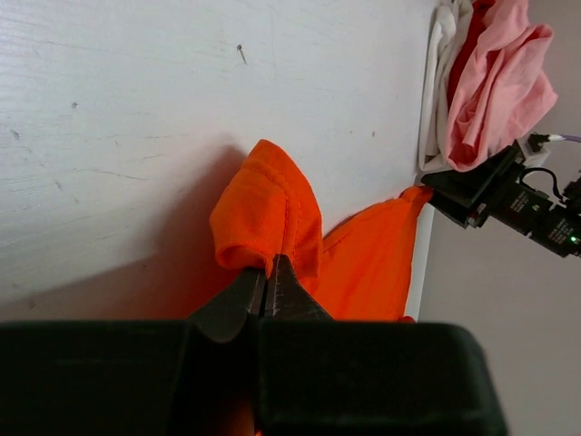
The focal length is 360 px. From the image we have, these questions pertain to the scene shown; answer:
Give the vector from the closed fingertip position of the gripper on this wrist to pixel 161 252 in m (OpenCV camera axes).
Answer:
(-0.049, -0.003, 0.007)

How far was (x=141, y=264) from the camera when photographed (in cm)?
14.9

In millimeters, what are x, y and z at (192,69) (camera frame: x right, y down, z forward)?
(-39, -66, 153)

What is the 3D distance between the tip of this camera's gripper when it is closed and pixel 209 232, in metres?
0.046

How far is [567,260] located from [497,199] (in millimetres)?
284

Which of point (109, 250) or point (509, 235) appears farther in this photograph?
point (509, 235)

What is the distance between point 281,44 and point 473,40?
0.390m

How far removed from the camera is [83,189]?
123 millimetres

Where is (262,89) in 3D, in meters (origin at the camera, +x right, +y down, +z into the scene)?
(-0.011, -0.072, 0.195)

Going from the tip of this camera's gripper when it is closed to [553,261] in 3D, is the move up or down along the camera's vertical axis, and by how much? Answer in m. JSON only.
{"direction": "down", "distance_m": 0.057}

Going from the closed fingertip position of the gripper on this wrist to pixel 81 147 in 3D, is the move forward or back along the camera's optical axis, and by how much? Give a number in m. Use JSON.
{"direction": "back", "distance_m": 0.029}

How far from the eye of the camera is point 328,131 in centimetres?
26.9

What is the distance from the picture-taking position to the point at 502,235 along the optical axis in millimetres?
690

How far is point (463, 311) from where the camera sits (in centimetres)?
75.7

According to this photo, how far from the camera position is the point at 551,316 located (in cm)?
67.0

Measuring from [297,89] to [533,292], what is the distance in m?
0.693

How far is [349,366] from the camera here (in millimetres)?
32

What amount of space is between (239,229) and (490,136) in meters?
0.463

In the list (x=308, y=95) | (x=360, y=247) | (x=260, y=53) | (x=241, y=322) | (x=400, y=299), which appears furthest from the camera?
(x=400, y=299)

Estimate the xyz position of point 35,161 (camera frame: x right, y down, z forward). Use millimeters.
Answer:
(-77, -19, 109)

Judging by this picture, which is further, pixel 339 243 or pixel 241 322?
pixel 339 243

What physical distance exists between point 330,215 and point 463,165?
28.0 cm

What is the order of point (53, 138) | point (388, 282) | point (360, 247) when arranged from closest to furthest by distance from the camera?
point (53, 138) → point (360, 247) → point (388, 282)

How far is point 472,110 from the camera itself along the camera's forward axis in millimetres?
468

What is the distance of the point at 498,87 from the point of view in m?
0.461

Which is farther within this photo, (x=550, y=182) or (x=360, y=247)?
(x=550, y=182)

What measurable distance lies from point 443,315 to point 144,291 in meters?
0.774
